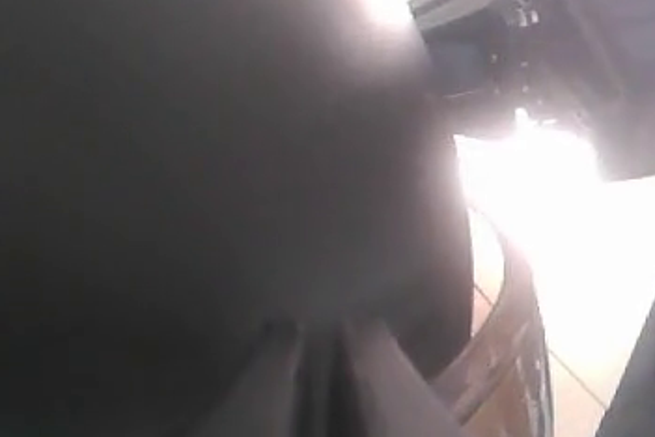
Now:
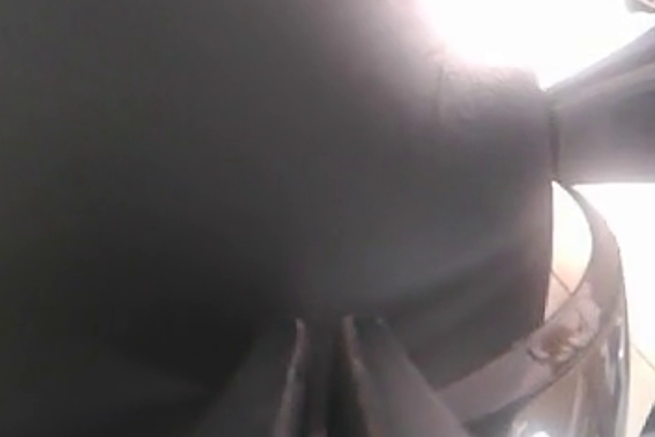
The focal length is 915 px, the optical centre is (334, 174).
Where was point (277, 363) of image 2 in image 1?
on the gripper
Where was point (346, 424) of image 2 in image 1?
on the gripper
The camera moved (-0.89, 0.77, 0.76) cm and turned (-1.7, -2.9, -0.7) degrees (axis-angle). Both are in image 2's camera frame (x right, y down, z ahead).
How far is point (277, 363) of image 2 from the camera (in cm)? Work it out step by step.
Match in image 1: it moves with the camera, so can't triangulate
Depth by eye ≈ 10.0 cm
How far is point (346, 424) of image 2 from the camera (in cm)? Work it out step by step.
Match in image 1: it moves with the camera, so can't triangulate
Depth by eye ≈ 10.1 cm
